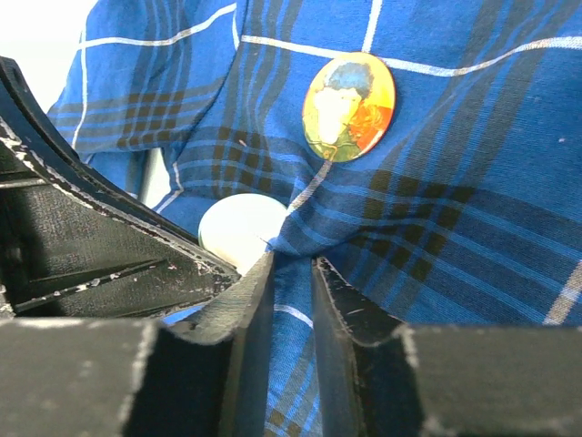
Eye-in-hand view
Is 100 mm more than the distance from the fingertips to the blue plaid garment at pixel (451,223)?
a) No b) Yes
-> b) Yes
